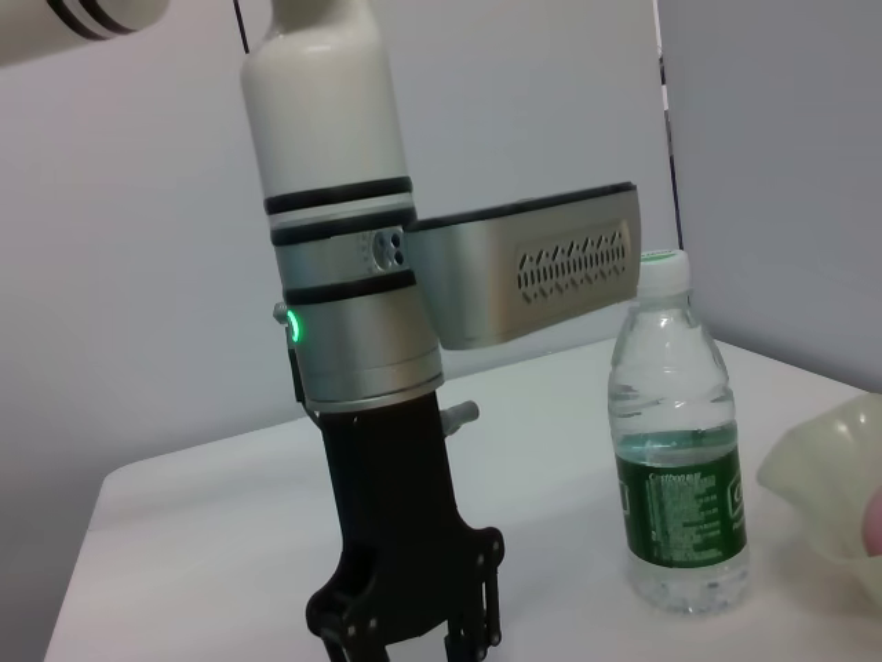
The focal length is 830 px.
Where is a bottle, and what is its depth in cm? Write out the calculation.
Location: (671, 403)
Edge pixels: (655, 251), (693, 612)
Size in the image = sqrt((693 - 655)^2 + (612 - 251)^2) = 363 px
True size ≈ 17.6 cm
Distance = focal length * true size / size in the image = 830 * 17.6 / 363 = 40.2 cm
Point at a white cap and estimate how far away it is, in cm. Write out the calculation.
Location: (663, 268)
Edge pixels: (663, 251), (663, 295)
Size in the image = 295 - 251 = 44 px
True size ≈ 2.0 cm
Distance = focal length * true size / size in the image = 830 * 2.0 / 44 = 37.7 cm
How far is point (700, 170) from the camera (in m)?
0.83
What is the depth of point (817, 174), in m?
0.67
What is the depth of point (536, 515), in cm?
54.3
